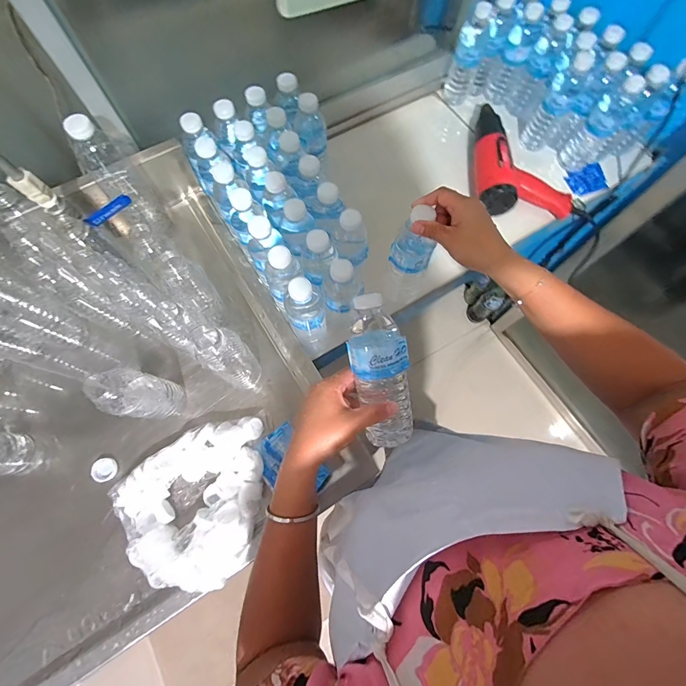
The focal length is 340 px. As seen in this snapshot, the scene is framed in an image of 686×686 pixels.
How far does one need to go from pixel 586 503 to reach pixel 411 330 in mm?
1252

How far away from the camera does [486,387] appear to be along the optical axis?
146.2 centimetres

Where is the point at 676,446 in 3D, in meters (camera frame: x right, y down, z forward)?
(0.282, 0.088, 0.286)

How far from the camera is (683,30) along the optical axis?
0.638 metres

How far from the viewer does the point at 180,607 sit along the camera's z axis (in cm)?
44.7

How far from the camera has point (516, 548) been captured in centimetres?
21.7

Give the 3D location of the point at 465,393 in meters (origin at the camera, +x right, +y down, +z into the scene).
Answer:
(0.528, 0.218, 1.455)

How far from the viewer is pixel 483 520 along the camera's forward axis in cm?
21.8

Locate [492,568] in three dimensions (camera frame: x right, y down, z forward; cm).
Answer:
(9.2, 13.9, 20.9)

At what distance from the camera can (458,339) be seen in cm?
148.3

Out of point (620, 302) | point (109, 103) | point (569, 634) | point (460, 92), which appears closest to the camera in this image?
point (569, 634)

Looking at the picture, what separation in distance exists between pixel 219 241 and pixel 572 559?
2.077 feet

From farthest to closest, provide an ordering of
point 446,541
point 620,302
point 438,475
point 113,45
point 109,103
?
1. point 620,302
2. point 113,45
3. point 109,103
4. point 438,475
5. point 446,541

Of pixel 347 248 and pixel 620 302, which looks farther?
pixel 620 302

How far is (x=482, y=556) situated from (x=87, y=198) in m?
0.734

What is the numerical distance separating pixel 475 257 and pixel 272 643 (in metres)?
0.457

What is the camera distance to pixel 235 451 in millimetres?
484

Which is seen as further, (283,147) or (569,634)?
(283,147)

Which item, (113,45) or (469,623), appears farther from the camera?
(113,45)

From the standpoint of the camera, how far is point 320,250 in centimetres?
47.8

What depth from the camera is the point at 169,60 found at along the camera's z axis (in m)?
0.660

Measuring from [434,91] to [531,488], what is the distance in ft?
2.913

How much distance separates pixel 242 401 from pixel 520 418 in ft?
4.275
